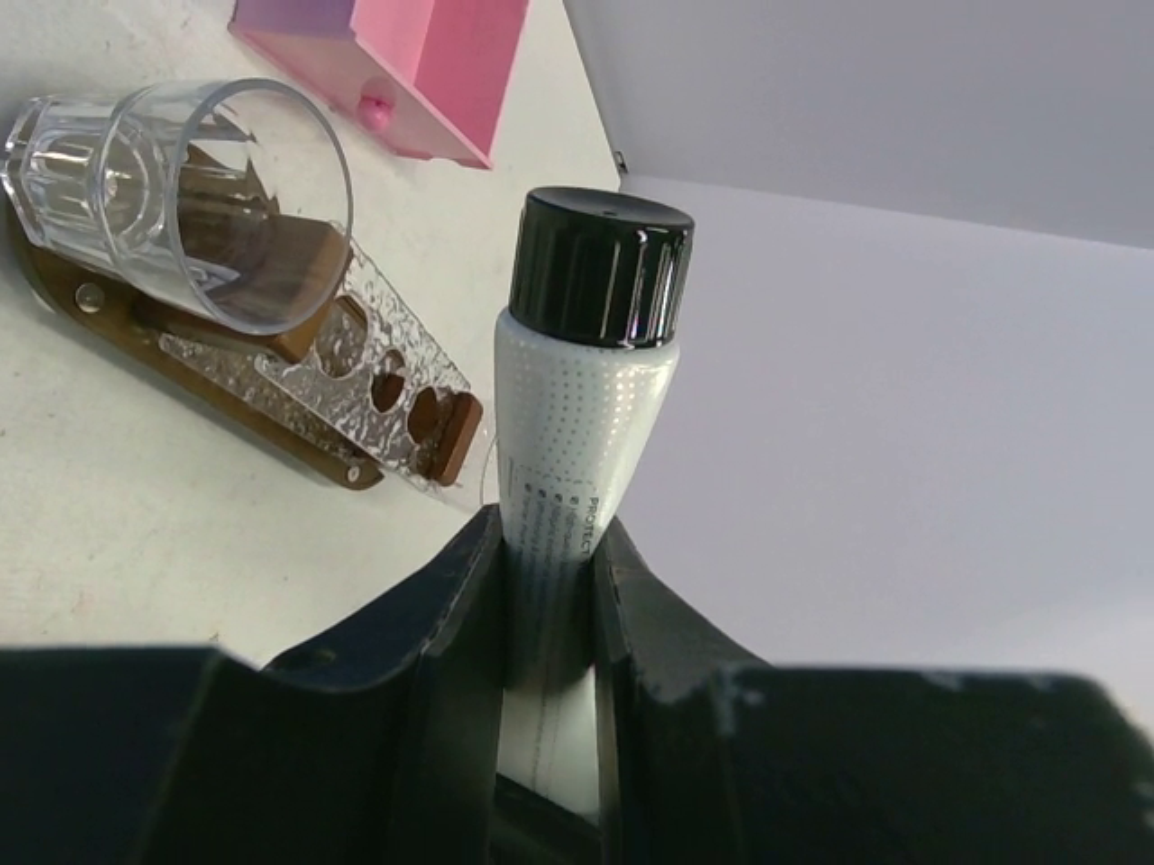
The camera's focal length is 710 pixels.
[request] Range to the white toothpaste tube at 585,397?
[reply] 10.6 cm
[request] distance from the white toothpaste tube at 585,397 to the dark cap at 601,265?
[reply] 1.9 cm
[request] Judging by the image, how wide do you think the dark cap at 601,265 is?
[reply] 2.5 cm
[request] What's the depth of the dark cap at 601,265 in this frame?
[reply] 9.9 cm
